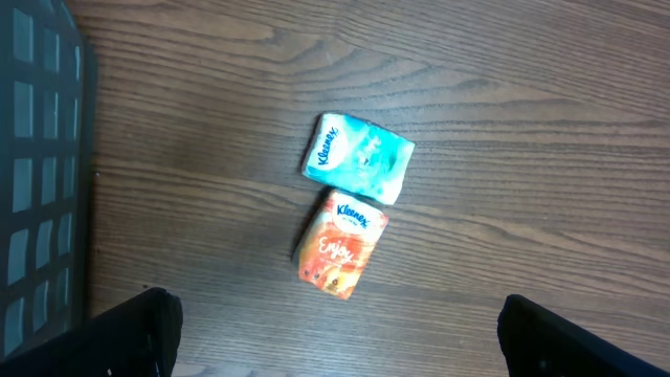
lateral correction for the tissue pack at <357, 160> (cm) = right 1.6
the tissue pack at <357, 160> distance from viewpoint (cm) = 25.7
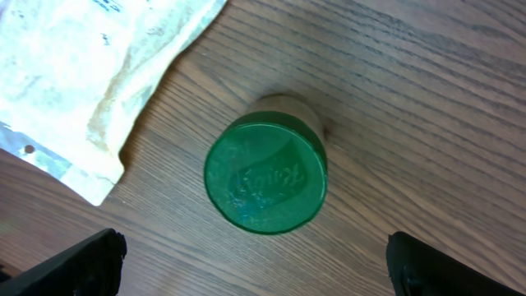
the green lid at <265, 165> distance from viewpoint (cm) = 13.6
